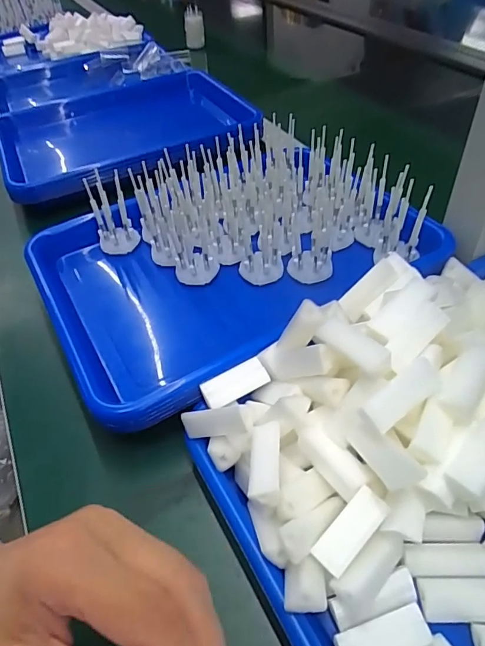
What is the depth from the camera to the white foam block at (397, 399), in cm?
23.9
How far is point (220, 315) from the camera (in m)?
0.372
